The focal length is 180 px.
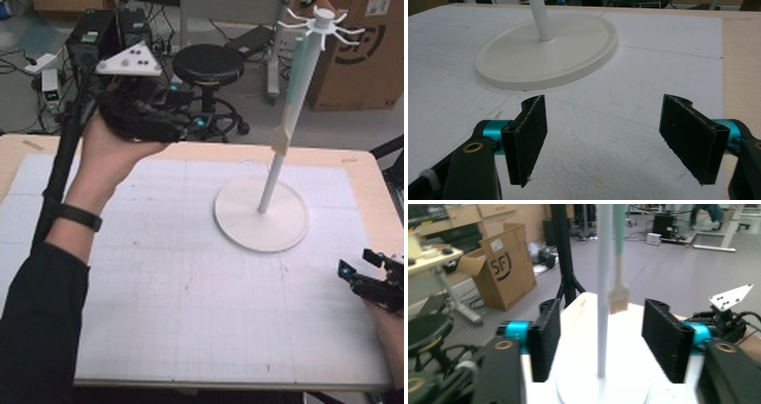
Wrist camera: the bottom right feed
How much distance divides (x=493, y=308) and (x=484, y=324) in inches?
8.87

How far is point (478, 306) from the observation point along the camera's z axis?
1789mm

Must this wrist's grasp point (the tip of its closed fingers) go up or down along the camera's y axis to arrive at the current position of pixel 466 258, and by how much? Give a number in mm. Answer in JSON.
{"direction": "up", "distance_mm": 370}

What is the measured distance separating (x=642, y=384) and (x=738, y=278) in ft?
6.894

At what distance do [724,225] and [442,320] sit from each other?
4313mm

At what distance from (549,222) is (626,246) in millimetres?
1267

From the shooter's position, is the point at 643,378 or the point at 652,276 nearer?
the point at 643,378

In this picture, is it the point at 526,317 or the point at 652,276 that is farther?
the point at 652,276

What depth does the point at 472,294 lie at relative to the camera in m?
2.011

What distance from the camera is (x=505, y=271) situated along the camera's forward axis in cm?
159.4

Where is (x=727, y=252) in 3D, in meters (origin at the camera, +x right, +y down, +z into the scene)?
(1.888, -0.679, 2.372)

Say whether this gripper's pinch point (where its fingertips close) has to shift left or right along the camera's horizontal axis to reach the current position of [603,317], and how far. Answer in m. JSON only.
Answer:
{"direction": "right", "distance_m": 0.022}

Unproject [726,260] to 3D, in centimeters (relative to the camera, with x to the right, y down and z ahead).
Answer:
(173.8, -53.7, 219.6)

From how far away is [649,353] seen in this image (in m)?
0.467

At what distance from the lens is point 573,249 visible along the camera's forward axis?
9.362 ft

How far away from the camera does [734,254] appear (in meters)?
2.325

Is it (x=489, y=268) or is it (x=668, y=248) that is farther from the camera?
(x=668, y=248)

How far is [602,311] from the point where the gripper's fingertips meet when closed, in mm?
189

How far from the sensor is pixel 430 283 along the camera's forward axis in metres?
1.499

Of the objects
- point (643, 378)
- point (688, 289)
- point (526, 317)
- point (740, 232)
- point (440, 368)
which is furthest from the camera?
point (740, 232)

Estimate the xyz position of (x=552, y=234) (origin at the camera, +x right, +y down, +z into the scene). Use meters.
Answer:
(-0.526, -1.137, 2.948)

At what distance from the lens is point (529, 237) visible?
2950mm

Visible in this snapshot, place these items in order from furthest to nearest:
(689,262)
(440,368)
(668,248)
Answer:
(668,248) > (689,262) > (440,368)

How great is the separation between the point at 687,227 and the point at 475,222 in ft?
10.414

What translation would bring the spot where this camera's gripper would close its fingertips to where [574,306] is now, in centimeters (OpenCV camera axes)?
(-4.6, 0.0, 56.8)

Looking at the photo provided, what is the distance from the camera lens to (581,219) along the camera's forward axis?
347.1 cm

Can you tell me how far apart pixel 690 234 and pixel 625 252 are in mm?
1227
